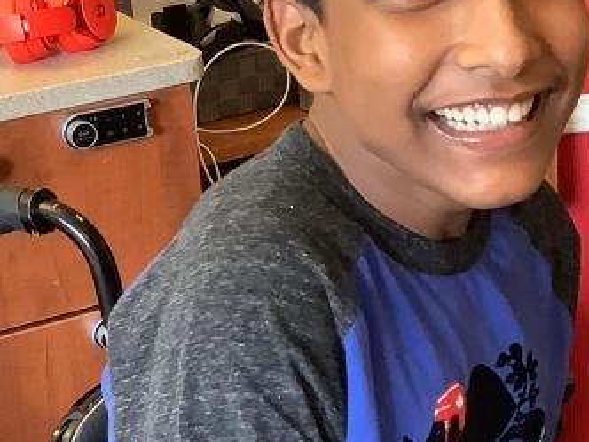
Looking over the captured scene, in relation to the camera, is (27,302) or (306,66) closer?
(306,66)

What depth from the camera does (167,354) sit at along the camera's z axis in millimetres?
839

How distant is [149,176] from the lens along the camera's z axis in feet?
5.40

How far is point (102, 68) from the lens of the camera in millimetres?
1587

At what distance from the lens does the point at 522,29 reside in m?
0.86

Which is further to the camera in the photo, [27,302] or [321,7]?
[27,302]

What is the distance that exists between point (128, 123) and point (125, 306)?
71cm

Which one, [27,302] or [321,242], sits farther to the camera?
[27,302]

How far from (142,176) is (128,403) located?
0.78 meters

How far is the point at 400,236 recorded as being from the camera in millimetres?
950

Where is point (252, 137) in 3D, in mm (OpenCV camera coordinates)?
(-52, -108, 1976)

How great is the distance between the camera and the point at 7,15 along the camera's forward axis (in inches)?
63.4

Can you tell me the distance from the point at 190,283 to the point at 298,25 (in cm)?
20

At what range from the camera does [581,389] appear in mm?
2190

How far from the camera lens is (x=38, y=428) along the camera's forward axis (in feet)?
5.49

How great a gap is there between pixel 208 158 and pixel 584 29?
3.46ft

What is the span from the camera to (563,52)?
90 centimetres

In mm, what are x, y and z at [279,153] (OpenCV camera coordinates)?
(-9, -43, 961)

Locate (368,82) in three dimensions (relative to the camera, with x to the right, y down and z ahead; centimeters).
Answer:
(4, -8, 90)

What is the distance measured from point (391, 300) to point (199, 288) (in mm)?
135

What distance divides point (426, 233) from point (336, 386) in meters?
0.16
